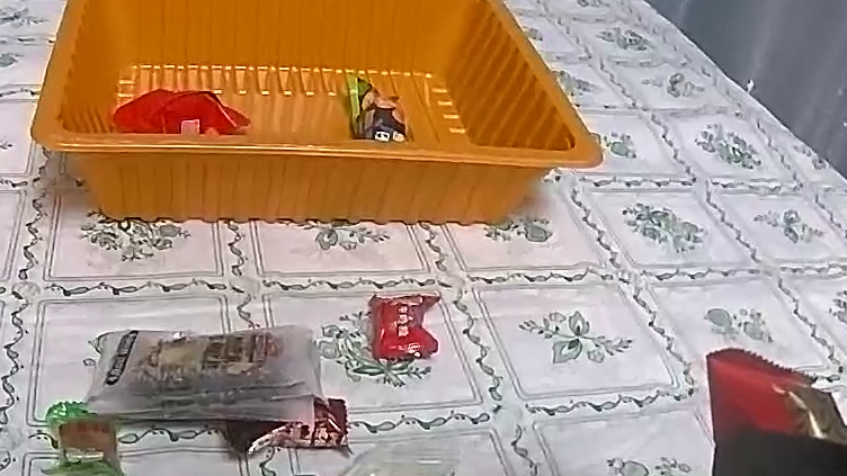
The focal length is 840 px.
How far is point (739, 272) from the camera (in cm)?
45.9
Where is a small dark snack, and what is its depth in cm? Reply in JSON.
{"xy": [376, 113], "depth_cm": 47.0}
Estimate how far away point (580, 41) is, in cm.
67.8
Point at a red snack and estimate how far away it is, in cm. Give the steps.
Position in the image: (179, 113)
Opposite edges: (113, 111), (238, 111)
Span in pixels = 238 − 113 = 125 px
Real span ≈ 7.2 cm
Depth = focal length × real span / span in pixels = 840 × 7.2 / 125 = 48.4 cm
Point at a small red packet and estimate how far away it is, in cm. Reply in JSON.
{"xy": [404, 326], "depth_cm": 36.1}
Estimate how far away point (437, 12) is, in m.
0.541
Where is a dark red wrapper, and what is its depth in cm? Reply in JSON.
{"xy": [301, 428], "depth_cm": 30.8}
